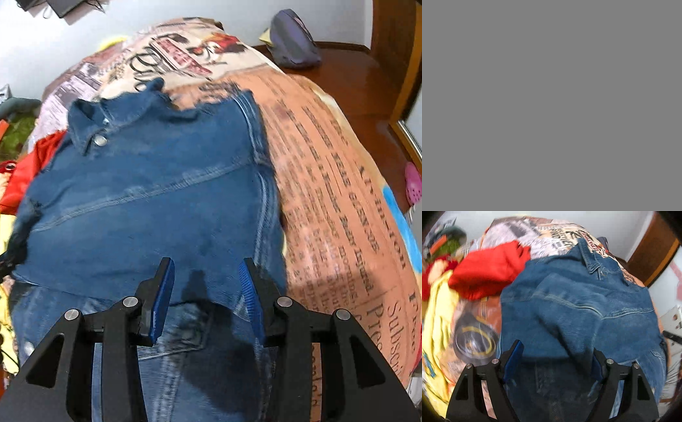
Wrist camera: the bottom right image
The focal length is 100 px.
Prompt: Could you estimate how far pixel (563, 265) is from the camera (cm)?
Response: Approximately 21.9 cm

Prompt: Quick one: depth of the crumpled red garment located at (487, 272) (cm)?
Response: Approximately 17.0 cm

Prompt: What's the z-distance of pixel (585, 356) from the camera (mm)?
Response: Approximately 96 mm

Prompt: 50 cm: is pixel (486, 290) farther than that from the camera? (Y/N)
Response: N

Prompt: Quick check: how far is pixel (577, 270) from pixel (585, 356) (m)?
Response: Approximately 0.198 m

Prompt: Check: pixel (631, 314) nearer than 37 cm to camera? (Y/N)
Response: Y

